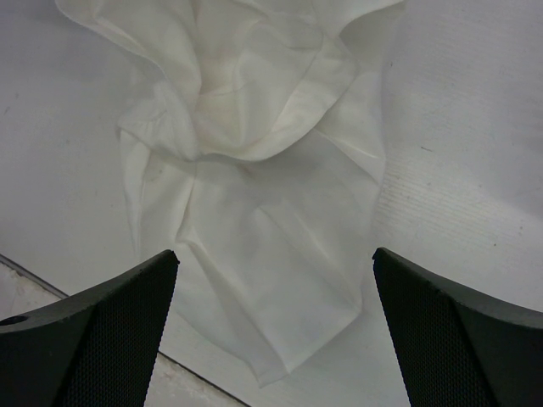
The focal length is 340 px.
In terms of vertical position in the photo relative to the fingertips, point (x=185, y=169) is further up.
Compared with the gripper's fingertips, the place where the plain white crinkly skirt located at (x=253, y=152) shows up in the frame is higher.
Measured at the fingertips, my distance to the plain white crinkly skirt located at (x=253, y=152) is 0.098 meters.
